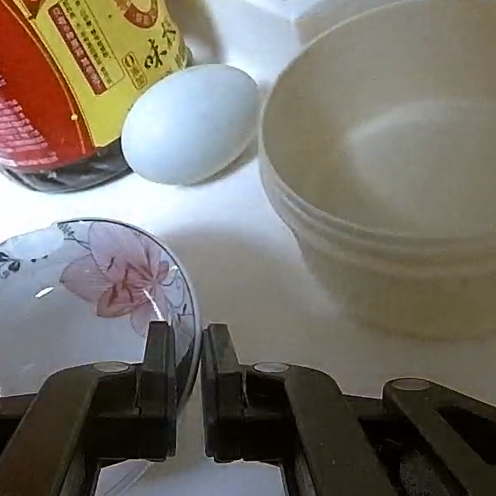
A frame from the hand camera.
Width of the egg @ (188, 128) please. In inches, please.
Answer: ~1.7 in
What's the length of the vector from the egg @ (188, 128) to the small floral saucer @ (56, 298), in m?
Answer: ~0.091 m
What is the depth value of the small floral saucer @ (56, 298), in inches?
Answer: ~7.5 in
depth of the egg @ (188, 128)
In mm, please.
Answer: ~250 mm
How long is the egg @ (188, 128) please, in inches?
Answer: ~2.4 in
